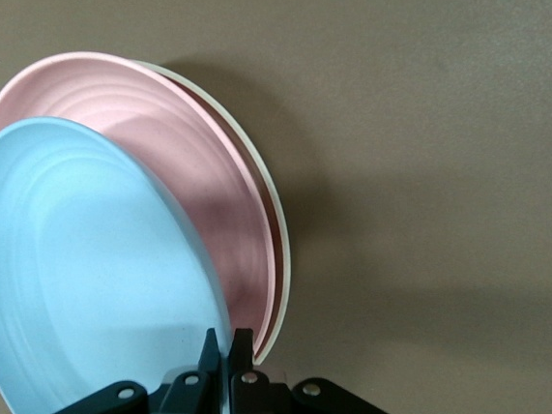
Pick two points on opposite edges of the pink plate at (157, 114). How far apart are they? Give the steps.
Real size ≈ 17.7 cm
Edge pixels: (19, 73), (289, 268)
Size in the image = √((289 − 19)² + (268 − 73)²) = 333 px
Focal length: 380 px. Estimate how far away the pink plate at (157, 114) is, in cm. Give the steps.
Depth = focal length × real size ÷ size in the image = 380 × 17.7 ÷ 333 = 20.2 cm
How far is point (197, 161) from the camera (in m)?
0.201
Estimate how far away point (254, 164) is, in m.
0.188
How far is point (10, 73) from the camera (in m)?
0.241
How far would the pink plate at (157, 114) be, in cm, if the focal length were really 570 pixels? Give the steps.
Depth = focal length × real size ÷ size in the image = 570 × 17.7 ÷ 333 = 30.3 cm
